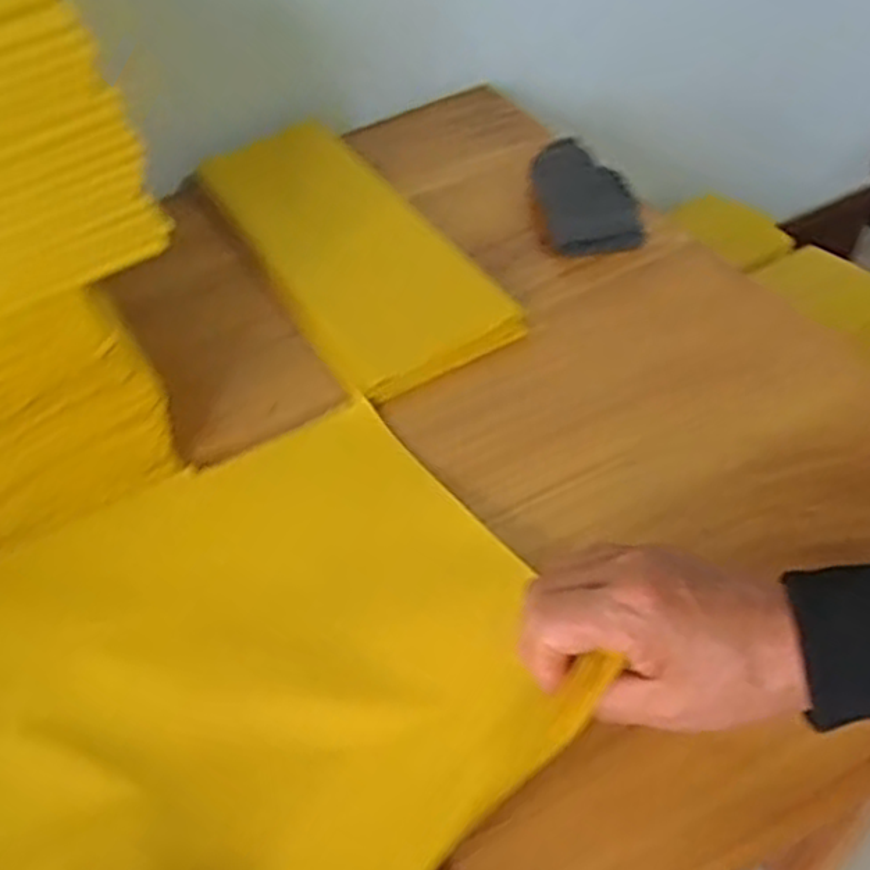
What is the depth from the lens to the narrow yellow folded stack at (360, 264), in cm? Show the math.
Opposite edges: (279, 131), (448, 373)
Physical size across the view ≈ 22.2 cm
Apparent size = √((448 - 279)² + (373 - 131)²) = 295 px
Focal length ≈ 900 px
Distance from the camera = focal length · physical size / apparent size = 900 · 22.2 / 295 = 67.7 cm
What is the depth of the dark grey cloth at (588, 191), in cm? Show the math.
Opposite edges: (573, 138), (573, 259)
Physical size across the view ≈ 9.2 cm
Apparent size = 259 - 138 = 121 px
Distance from the camera = focal length · physical size / apparent size = 900 · 9.2 / 121 = 68.4 cm
